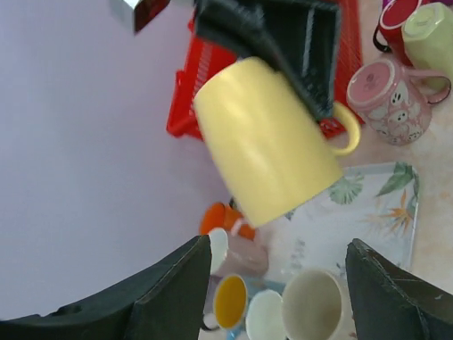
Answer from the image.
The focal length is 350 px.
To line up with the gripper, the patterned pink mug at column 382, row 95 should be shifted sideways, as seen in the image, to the left.
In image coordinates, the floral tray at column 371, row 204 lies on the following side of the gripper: right.
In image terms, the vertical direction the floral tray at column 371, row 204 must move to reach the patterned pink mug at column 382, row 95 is up.
